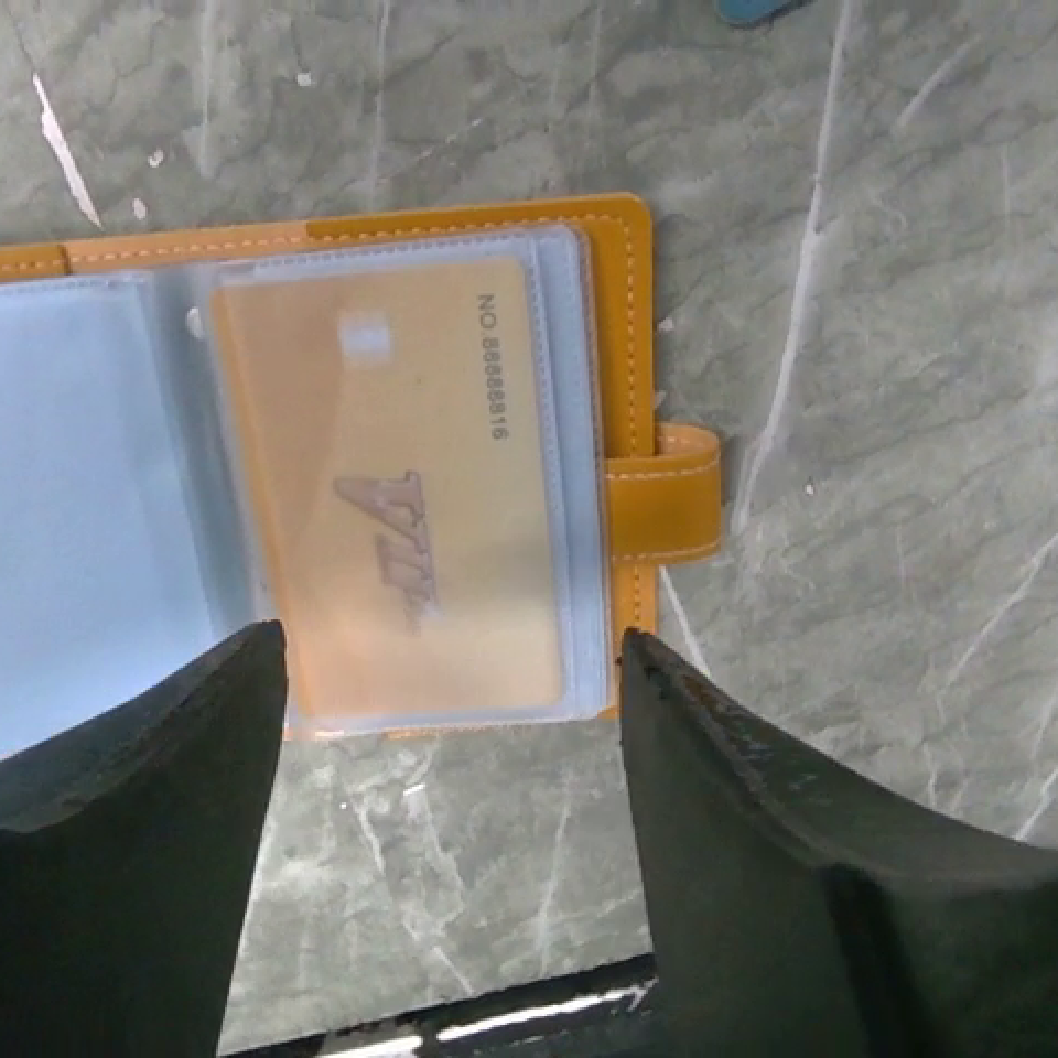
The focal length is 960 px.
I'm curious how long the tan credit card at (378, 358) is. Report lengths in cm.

Roughly 8.6 cm.

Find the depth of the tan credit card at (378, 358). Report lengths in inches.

Roughly 6.4 in.

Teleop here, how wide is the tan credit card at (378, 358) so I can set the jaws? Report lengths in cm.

Roughly 5.4 cm.

